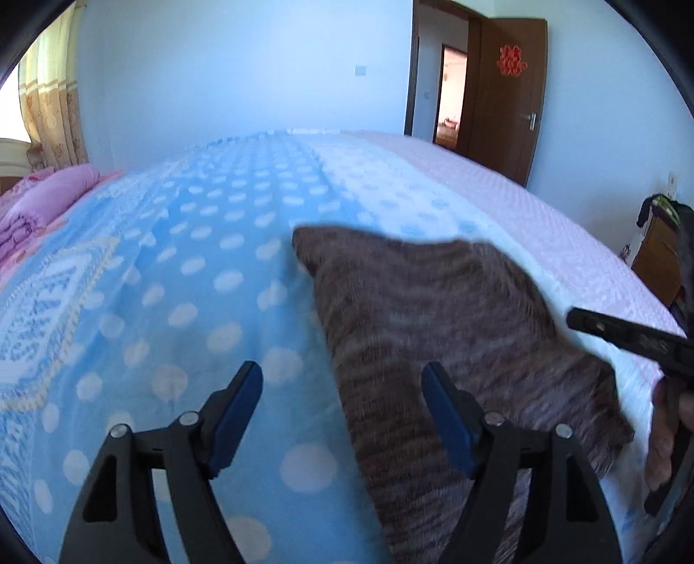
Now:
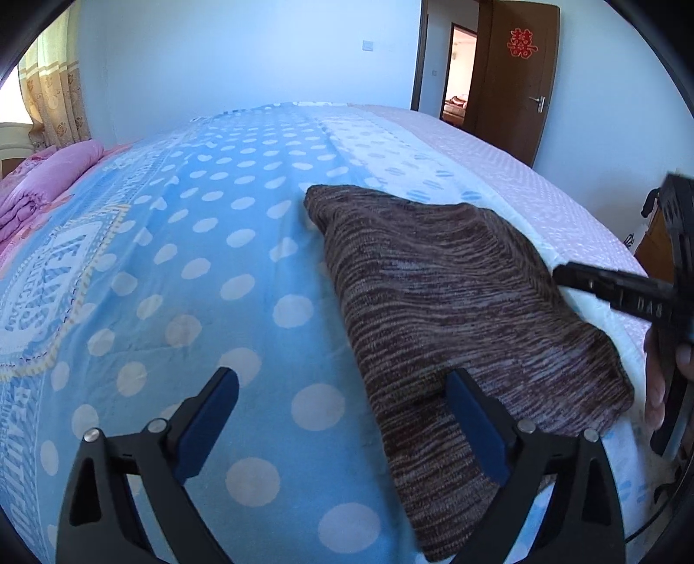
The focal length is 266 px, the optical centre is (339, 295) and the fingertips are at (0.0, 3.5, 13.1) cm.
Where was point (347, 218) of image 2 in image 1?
[335, 262]
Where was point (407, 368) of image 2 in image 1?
[396, 438]
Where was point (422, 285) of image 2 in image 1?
[413, 338]
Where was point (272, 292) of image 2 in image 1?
[260, 343]
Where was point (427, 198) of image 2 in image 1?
[422, 232]
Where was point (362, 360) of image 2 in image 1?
[352, 425]
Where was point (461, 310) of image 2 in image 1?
[453, 365]
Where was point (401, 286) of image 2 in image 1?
[391, 338]
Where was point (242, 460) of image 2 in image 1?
[233, 519]
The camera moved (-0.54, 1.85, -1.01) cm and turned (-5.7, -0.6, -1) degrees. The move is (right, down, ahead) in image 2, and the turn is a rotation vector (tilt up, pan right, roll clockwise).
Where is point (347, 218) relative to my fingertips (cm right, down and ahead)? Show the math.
Same point in image 1: (335, 262)
Lens distortion: too large to triangulate
Depth by eye ≈ 18.7 cm
Right of the camera = (x - centre x) * depth / focal length = (347 - 339) * 18.7 / 266 = 0.6 cm
Down from the camera = (y - centre y) * depth / focal length = (218 - 295) * 18.7 / 266 = -5.4 cm
From the fingertips = (right, down, depth) - fingertips = (0.6, -5.4, 18.7) - (0.0, 3.5, 13.1) = (0.6, -8.9, 5.6) cm
Would closing now pinch that exact spot? no
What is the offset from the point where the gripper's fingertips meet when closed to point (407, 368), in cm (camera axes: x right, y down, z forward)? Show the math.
Same point in image 1: (396, 438)
Lens distortion: too large to triangulate
Depth by eye ≈ 12.5 cm
Right of the camera ≈ 3.4 cm
Down from the camera ≈ 3.7 cm
From the fingertips = (right, down, depth) - fingertips = (3.4, 3.7, 12.5) - (0.0, 3.5, 13.1) = (3.4, 0.2, -0.6) cm
Would closing now pinch that exact spot? maybe
